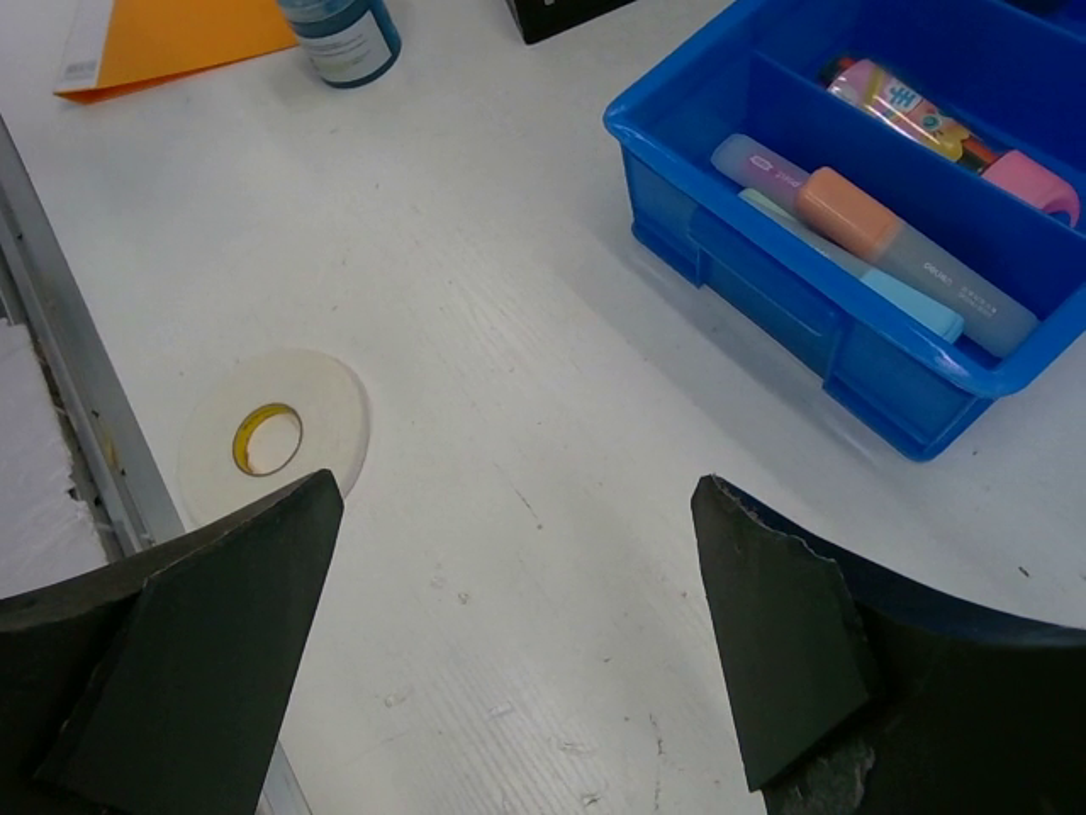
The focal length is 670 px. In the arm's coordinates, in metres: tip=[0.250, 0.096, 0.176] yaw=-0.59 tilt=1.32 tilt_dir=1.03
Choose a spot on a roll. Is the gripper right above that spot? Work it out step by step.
Roll: pixel (299, 389)
Spot straight below the gripper: (600, 605)
Error right in the picture: about -0.163 m
Error up in the picture: about 0.119 m
Picture right, in the arm's axes = (cos(yaw), sin(yaw)) = (cos(-0.59), sin(-0.59)) = (0.831, -0.556)
Picture up, in the arm's axes = (-sin(yaw), cos(yaw)) = (0.556, 0.831)
Move = error right * picture right + error up * picture up = -0.163 * (0.831, -0.556) + 0.119 * (0.556, 0.831) = (-0.069, 0.190) m
Target = tip + move = (0.250, 0.096) + (-0.069, 0.190) = (0.181, 0.286) m
Distance to move = sqrt((-0.069)^2 + 0.190^2) = 0.202 m
Lined up (within 0.02 m)? 0.202 >= 0.02, so no
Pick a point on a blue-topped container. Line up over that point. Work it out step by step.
Blue-topped container: pixel (1005, 68)
Spot straight below the gripper: (600, 605)
Error right in the picture: about 0.206 m
Error up in the picture: about 0.234 m
Picture right, in the arm's axes = (cos(yaw), sin(yaw)) = (cos(-0.59), sin(-0.59)) = (0.831, -0.556)
Picture up, in the arm's axes = (-sin(yaw), cos(yaw)) = (0.556, 0.831)
Move = error right * picture right + error up * picture up = 0.206 * (0.831, -0.556) + 0.234 * (0.556, 0.831) = (0.301, 0.080) m
Target = tip + move = (0.250, 0.096) + (0.301, 0.080) = (0.551, 0.176) m
Distance to move = sqrt(0.301^2 + 0.080^2) = 0.311 m
Lined up before moving (within 0.02 m)? 0.311 >= 0.02, so no
